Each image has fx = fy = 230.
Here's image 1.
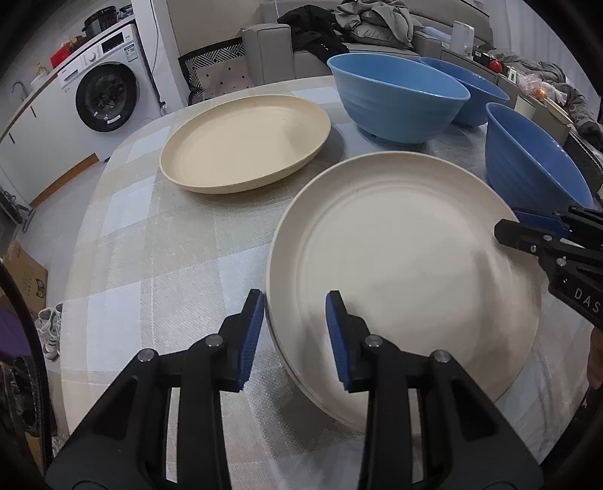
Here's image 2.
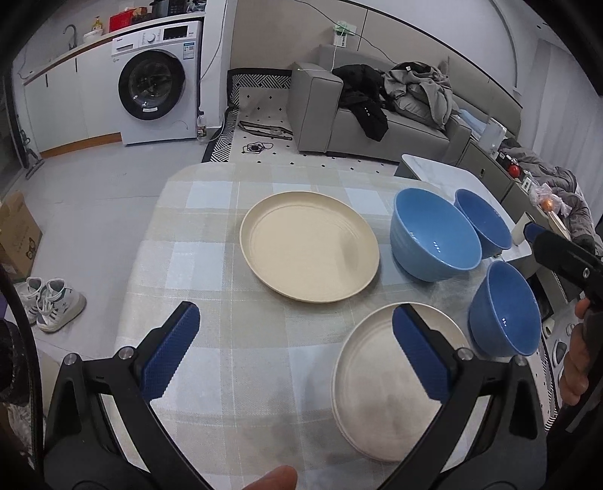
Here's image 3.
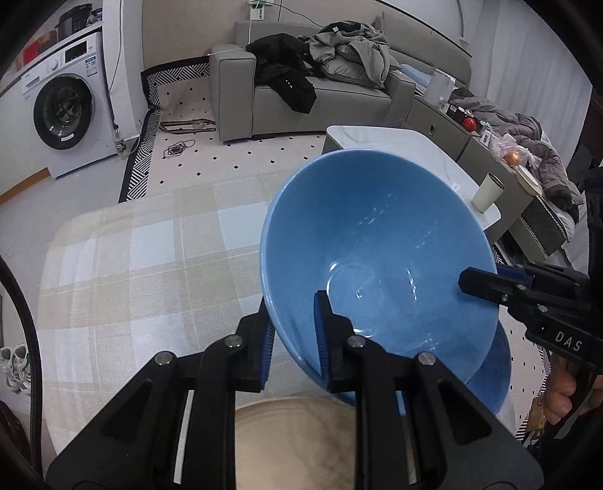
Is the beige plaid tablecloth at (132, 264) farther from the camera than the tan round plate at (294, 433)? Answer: Yes.
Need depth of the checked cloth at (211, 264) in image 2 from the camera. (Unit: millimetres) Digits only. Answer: 344
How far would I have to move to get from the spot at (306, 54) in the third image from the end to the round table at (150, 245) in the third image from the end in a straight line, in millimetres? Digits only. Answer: 1860
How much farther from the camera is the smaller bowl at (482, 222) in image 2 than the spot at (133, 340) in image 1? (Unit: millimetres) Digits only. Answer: 336
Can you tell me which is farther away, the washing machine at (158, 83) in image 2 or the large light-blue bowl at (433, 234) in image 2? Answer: washing machine
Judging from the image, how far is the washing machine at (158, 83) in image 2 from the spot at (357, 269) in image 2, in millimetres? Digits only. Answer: 1820
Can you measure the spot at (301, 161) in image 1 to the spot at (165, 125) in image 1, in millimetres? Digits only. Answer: 369
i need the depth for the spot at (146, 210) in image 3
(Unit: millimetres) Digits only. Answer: 395
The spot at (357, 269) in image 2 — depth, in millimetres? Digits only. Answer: 376
